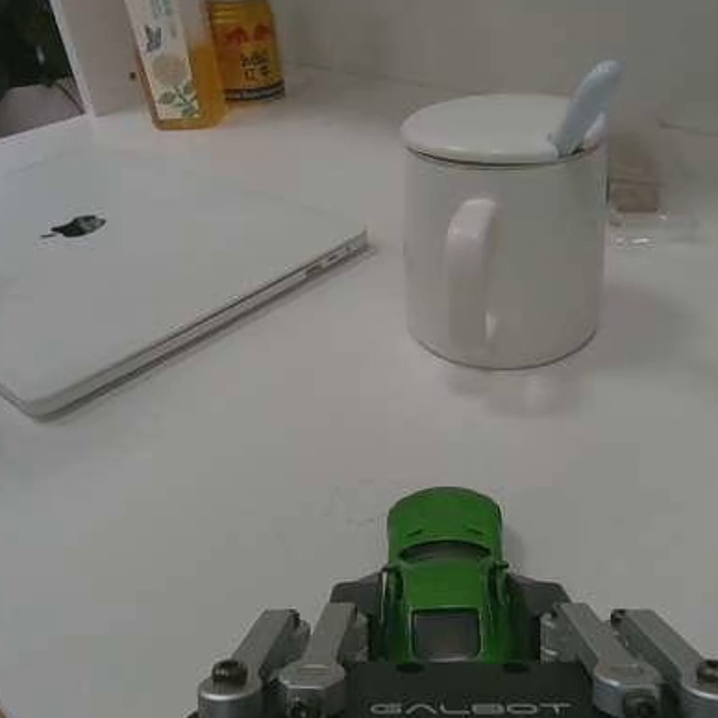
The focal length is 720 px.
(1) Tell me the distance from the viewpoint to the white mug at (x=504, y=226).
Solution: 0.271m
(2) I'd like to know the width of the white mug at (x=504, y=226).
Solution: 0.082m
